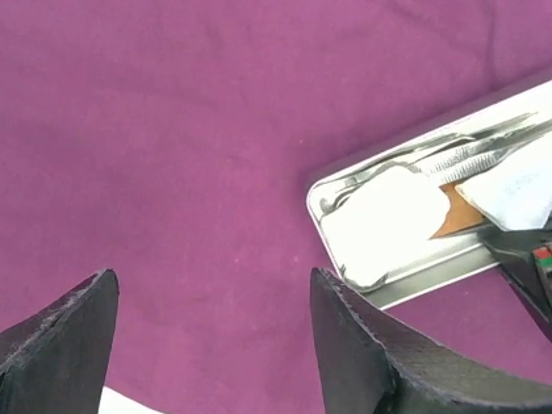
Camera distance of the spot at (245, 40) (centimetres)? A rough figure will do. 31cm.
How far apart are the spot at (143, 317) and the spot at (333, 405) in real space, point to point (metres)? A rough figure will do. 0.24m.
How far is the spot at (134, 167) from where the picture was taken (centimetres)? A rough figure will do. 32cm.
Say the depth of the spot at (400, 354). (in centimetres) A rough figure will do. 9cm.
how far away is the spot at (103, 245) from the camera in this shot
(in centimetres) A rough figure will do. 33cm.
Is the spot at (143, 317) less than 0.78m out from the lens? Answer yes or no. Yes.
